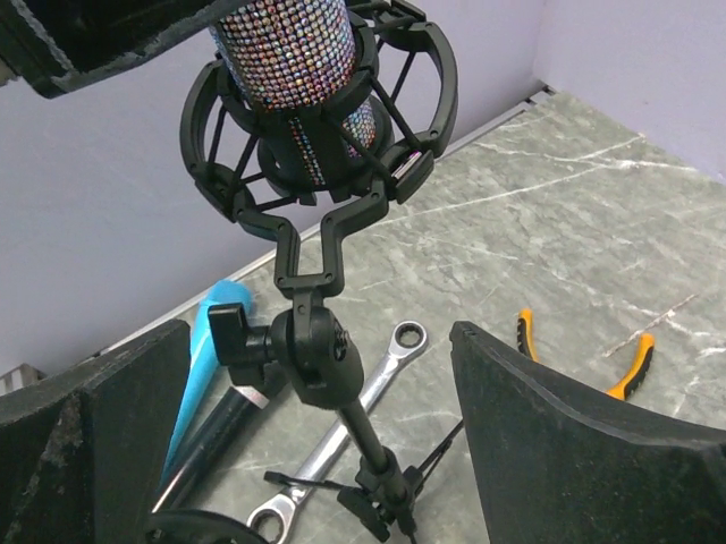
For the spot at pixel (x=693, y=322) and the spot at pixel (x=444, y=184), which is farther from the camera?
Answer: the spot at pixel (x=444, y=184)
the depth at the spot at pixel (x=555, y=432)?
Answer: 8 cm
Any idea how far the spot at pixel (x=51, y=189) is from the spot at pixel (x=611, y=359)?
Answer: 50 cm
